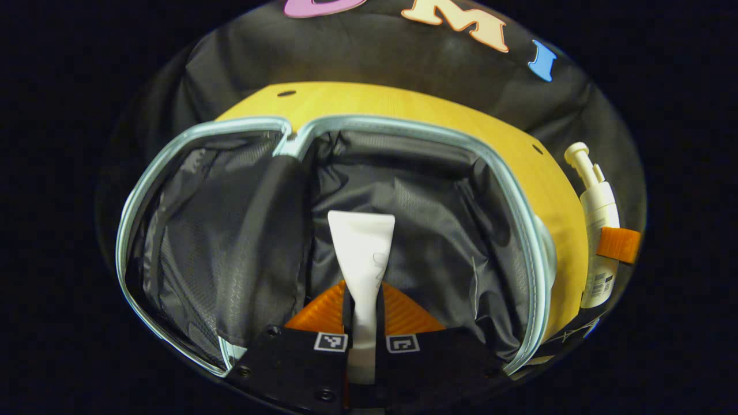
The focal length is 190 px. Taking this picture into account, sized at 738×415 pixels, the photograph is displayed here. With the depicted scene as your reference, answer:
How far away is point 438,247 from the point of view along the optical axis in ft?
0.564

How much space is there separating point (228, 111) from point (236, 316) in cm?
55.3

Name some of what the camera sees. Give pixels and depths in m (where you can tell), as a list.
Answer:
- tube (361, 253)
- open suitcase (522, 190): 0.145 m

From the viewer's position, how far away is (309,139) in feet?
0.513

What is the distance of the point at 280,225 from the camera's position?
0.115 m

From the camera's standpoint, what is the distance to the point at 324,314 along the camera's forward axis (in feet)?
0.284

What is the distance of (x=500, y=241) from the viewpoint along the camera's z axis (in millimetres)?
154

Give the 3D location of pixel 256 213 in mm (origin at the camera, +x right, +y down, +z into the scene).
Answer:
(-71, 3, 103)

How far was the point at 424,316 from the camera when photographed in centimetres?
8.6

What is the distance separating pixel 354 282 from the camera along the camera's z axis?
0.122 metres

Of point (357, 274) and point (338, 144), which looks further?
point (338, 144)

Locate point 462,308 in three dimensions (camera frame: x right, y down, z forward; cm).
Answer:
(8.9, 10.6, 13.5)

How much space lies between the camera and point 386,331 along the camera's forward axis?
72 mm

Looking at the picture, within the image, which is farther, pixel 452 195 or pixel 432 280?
pixel 452 195

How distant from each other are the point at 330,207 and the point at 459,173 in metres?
0.166

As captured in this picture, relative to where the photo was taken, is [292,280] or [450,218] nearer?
[292,280]

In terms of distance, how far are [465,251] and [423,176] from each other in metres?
0.113

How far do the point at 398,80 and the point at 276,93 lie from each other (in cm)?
37.6
